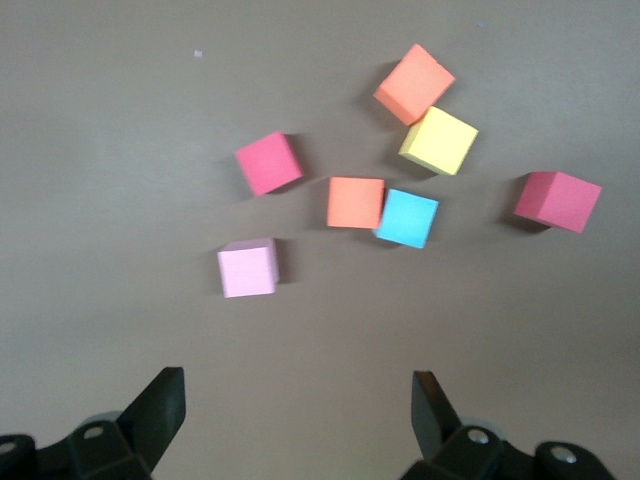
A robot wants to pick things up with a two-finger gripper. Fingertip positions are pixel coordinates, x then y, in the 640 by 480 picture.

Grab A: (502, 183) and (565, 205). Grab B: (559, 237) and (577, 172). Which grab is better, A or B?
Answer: B

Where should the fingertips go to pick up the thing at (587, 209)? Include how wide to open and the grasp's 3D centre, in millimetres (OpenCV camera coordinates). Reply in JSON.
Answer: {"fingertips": [[540, 232], [568, 168]], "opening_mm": 88, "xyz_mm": [300, -56, 500]}

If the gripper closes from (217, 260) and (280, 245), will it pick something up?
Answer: Yes

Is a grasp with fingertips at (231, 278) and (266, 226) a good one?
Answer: No

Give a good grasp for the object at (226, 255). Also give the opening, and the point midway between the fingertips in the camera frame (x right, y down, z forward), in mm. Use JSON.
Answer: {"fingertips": [[243, 236], [263, 296]], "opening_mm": 86, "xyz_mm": [-92, 30, 513]}

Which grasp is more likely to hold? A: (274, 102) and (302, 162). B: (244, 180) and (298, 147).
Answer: B

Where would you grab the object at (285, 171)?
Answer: [[243, 177], [300, 151]]

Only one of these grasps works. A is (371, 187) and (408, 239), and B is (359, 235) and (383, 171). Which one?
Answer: B

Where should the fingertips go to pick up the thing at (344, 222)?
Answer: [[367, 240], [385, 173]]

